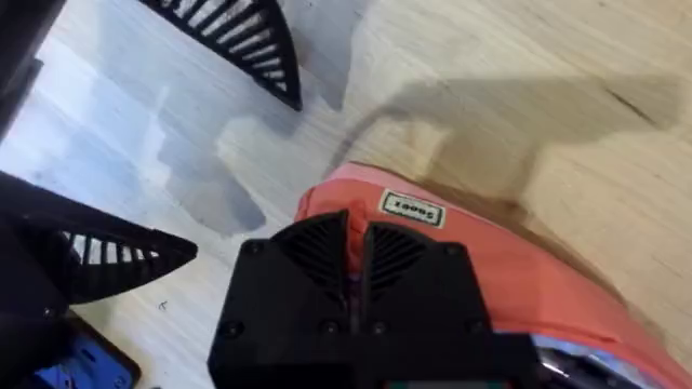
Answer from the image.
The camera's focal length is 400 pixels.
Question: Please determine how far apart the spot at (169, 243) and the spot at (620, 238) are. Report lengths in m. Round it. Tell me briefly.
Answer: It's about 0.26m.

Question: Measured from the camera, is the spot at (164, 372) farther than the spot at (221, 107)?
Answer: yes

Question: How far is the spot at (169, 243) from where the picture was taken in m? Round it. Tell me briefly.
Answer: Estimated at 0.20m.

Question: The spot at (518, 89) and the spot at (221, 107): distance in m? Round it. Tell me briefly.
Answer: About 0.20m, straight-line.

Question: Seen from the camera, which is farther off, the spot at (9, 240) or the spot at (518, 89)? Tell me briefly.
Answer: The spot at (518, 89) is deeper.

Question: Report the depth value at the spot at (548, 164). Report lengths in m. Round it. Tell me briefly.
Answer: 0.24m from the camera.

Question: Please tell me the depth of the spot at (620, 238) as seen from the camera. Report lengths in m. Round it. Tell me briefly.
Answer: Looks like 0.24m.

